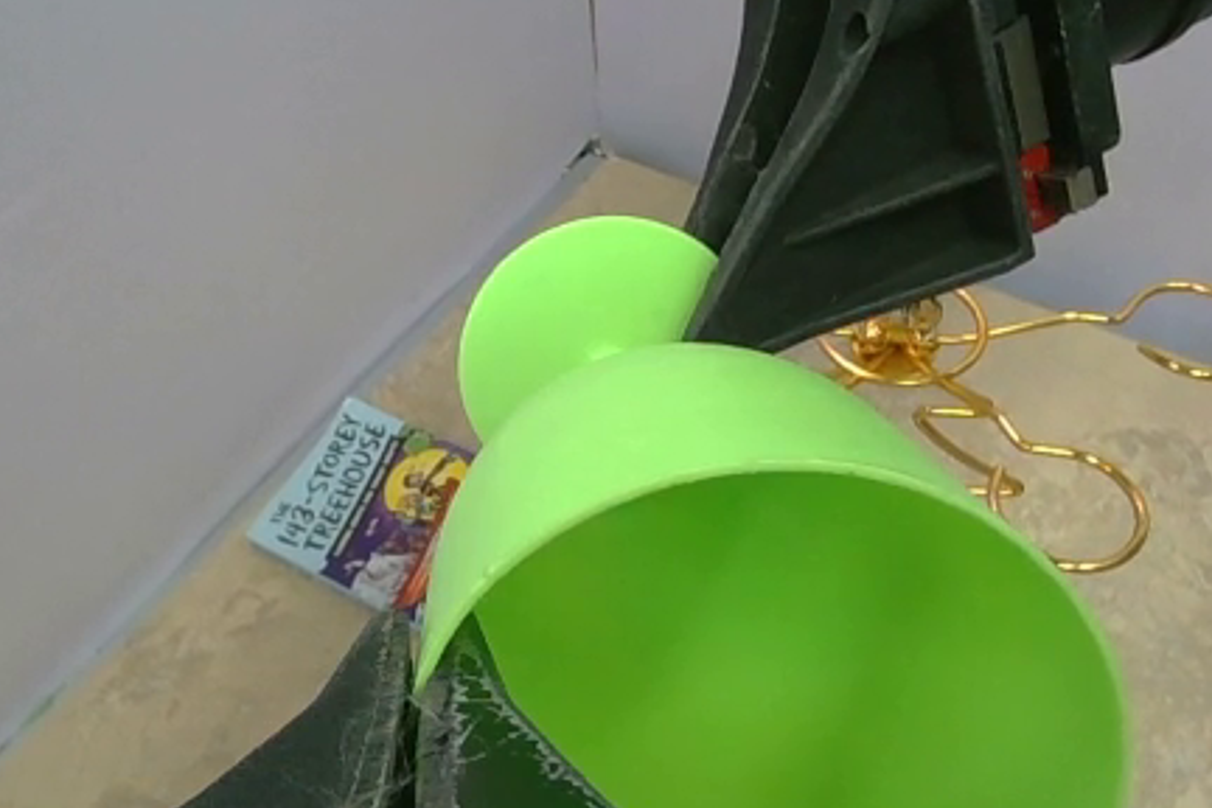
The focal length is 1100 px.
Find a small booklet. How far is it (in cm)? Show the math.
Location: (354, 517)
Edges: (329, 581), (403, 423)
Size in pixels = √((403 - 329)² + (581 - 423)²) = 174 px
True size ≈ 12.8 cm
Distance = focal length × true size / size in pixels = 1100 × 12.8 / 174 = 80.9 cm
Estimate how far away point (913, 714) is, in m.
0.16
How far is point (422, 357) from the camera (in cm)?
87.0
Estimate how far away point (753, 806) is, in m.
0.17
